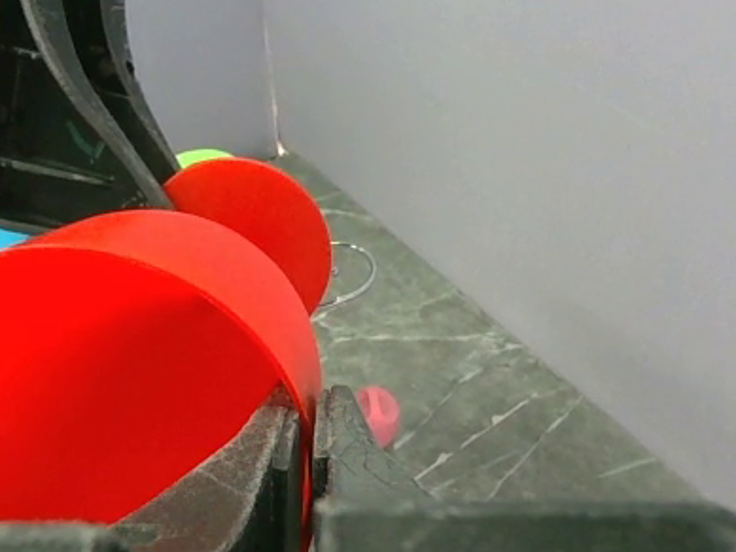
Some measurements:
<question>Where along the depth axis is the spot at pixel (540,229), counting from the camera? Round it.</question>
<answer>Roughly 72 centimeters</answer>
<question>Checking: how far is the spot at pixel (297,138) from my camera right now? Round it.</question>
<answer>Roughly 104 centimeters</answer>
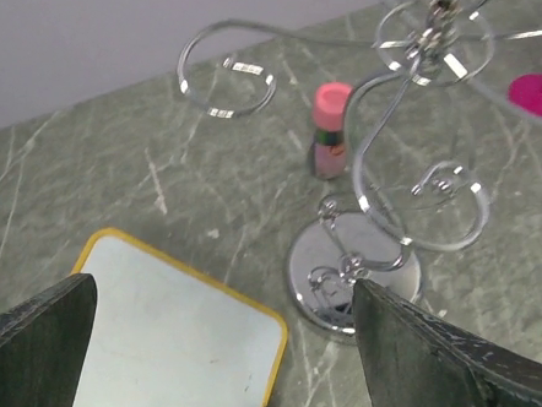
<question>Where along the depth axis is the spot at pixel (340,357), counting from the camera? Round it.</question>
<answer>Roughly 48 centimeters</answer>
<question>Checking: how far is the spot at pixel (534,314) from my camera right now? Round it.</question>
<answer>Roughly 50 centimeters</answer>
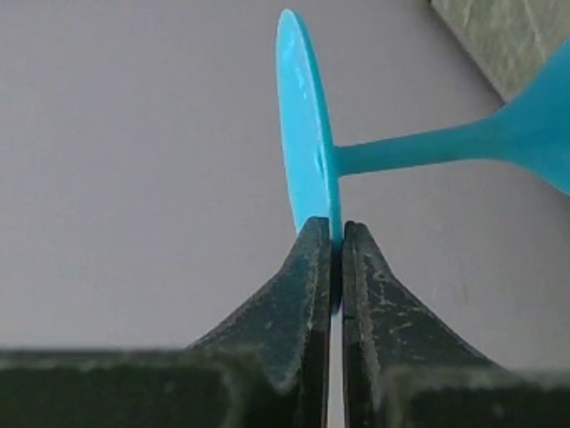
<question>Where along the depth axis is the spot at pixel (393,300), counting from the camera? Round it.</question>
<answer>Roughly 10 centimeters</answer>
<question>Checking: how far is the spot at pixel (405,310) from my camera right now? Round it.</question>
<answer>Roughly 9 centimeters</answer>
